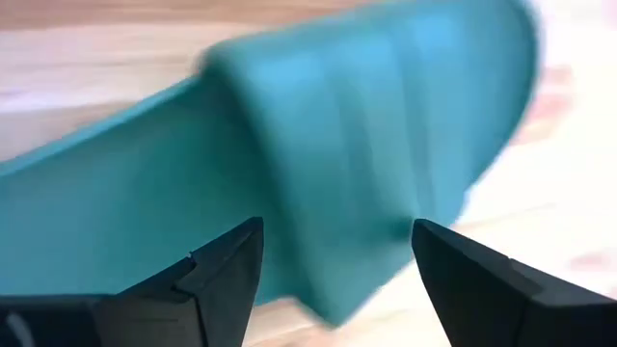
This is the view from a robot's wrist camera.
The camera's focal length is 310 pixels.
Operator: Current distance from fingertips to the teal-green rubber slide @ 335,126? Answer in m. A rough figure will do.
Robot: 0.04 m
